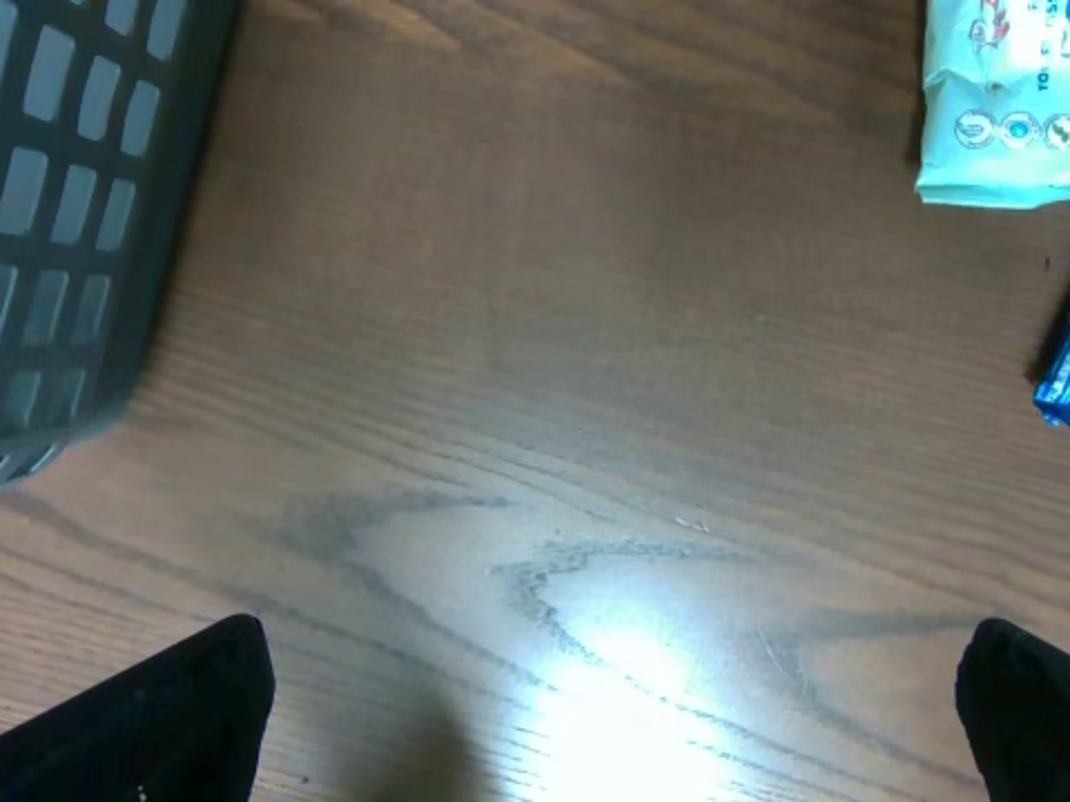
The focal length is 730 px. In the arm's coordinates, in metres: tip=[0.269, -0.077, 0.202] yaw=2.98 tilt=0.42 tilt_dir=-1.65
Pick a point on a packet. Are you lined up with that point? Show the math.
Packet: pixel (1028, 85)
Spot straight below the gripper: (624, 463)
Offset right in the picture ~ 0.145 m
Offset up in the picture ~ 0.142 m
Picture right, in the arm's axes = (cos(yaw), sin(yaw)) = (cos(2.98), sin(2.98)) = (-0.987, 0.161)
Picture up, in the arm's axes = (-sin(yaw), cos(yaw)) = (-0.161, -0.987)
Move = offset right * picture right + offset up * picture up = 0.145 * (-0.987, 0.161) + 0.142 * (-0.161, -0.987) = (-0.166, -0.117) m
New position = tip + move = (0.269, -0.077) + (-0.166, -0.117) = (0.103, -0.194) m
Length of the move = sqrt((-0.166)**2 + (-0.117)**2) = 0.203 m
Lined up (within 0.02 m)? 0.203 >= 0.02, so no
